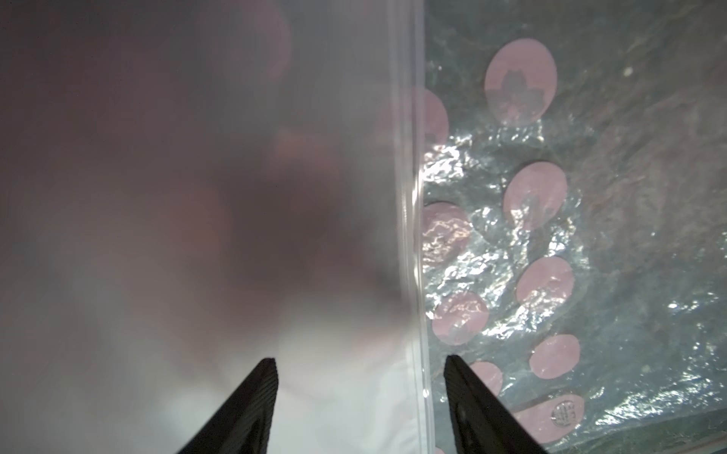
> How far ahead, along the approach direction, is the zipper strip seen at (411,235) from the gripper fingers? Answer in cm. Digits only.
2.6
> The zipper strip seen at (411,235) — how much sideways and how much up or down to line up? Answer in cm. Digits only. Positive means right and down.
(2.0, -3.9)
